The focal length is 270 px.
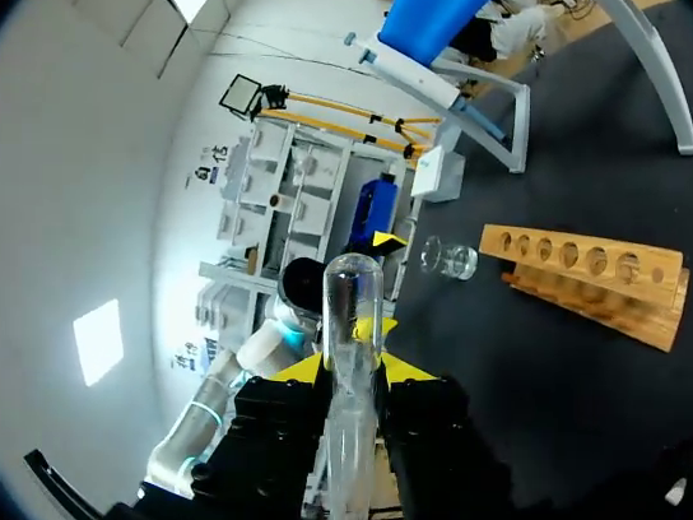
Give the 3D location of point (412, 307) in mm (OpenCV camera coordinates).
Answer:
(165, 120, 656)

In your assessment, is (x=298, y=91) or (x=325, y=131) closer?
(x=325, y=131)

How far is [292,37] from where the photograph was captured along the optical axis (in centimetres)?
199.2

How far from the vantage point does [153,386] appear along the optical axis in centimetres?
243.4

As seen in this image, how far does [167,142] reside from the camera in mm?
1977

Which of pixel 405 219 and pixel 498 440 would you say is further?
pixel 405 219

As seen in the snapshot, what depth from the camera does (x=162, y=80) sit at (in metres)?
1.488

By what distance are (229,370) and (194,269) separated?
2.004m

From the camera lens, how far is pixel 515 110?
34.8 centimetres

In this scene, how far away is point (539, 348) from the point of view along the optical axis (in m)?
0.247

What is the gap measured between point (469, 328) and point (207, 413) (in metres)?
0.644

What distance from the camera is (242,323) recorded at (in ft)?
6.337

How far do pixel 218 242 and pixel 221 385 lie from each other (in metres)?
1.923

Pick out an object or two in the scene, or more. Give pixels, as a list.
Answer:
- test tube [350,330]

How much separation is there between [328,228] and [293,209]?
0.898 ft

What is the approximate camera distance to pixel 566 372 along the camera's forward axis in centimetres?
19.5

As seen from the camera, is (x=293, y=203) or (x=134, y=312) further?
(x=134, y=312)

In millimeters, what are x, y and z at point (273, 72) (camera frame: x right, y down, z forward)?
(-712, -1790, 2041)
